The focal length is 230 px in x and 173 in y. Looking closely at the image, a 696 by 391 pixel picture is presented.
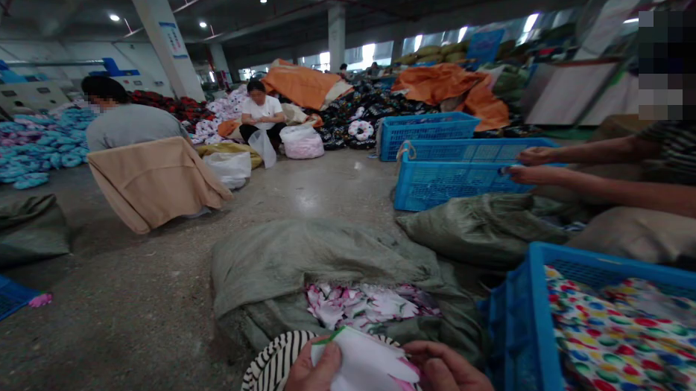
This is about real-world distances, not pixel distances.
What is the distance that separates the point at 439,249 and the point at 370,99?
2.547 meters

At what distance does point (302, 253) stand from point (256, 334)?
35.0cm

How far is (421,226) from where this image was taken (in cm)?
112.9

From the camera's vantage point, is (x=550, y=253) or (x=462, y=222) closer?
(x=550, y=253)

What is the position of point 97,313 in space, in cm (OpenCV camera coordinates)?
(-101.3, 63.9, 66.6)

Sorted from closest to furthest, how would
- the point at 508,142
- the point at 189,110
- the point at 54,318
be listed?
1. the point at 54,318
2. the point at 508,142
3. the point at 189,110

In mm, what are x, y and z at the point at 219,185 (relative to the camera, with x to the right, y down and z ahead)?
(-756, -82, 1230)

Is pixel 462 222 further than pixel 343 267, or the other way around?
pixel 462 222

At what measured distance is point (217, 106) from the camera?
3563 mm

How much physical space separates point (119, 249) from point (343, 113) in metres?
2.933

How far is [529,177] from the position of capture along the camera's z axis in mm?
797

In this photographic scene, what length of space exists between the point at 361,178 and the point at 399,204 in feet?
1.973

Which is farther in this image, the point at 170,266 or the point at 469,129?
the point at 469,129

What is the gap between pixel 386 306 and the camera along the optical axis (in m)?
0.706

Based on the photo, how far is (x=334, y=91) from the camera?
10.208ft

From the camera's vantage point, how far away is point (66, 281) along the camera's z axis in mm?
766

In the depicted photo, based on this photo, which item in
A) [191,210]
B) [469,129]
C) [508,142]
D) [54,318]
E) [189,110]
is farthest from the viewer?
[189,110]

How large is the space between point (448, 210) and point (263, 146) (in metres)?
1.716

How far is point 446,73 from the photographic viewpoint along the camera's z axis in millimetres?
3230

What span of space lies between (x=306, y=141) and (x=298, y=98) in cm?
133.6

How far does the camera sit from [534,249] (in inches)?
26.01

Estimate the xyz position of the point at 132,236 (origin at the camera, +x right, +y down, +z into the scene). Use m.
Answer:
(-1.322, 0.327, 1.117)

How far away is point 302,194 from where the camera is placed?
1.712m
